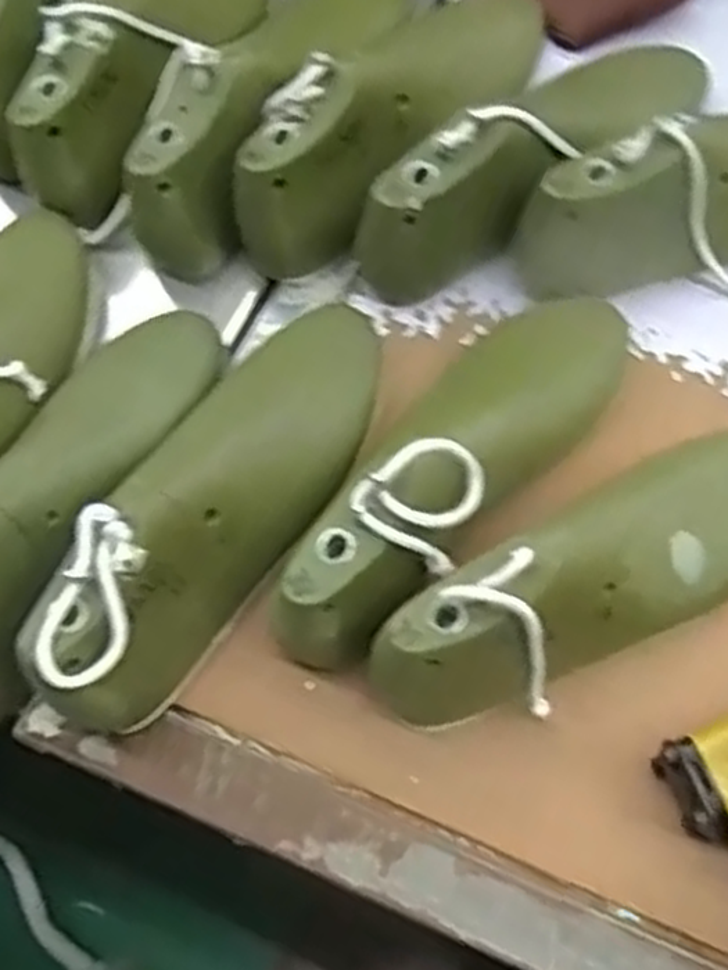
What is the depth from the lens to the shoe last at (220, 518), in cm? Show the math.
Edges: (357, 312), (50, 705)
Real size across the line of sight ~ 25.3 cm
Apparent size = sqrt((357 - 50)**2 + (705 - 312)**2) = 499 px
Focal length ~ 1030 px
Depth = focal length * real size / apparent size = 1030 * 25.3 / 499 = 52.2 cm
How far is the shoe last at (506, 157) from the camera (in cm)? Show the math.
Edges: (360, 274), (679, 46)
Real size across the line of sight ~ 23.1 cm
Apparent size = sqrt((679 - 360)**2 + (274 - 46)**2) = 392 px
Depth = focal length * real size / apparent size = 1030 * 23.1 / 392 = 60.7 cm
